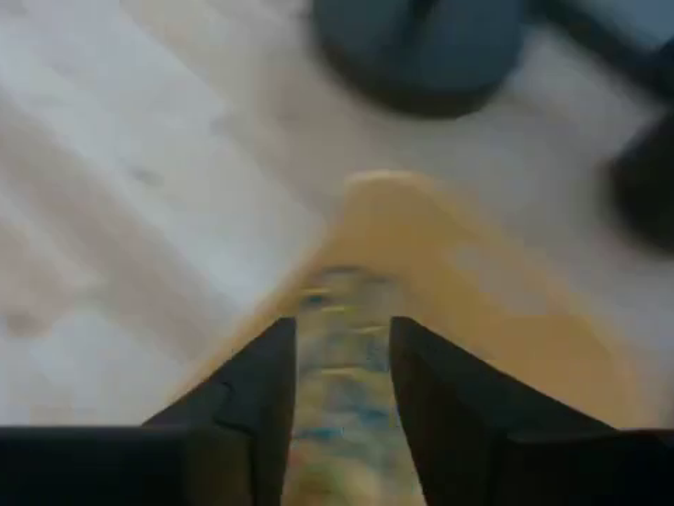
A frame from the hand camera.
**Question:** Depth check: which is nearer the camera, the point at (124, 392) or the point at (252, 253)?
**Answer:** point at (124, 392)

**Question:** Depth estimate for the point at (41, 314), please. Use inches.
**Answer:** 8.3

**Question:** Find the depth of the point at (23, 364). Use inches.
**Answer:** 7.9

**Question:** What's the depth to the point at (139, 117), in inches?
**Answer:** 10.2

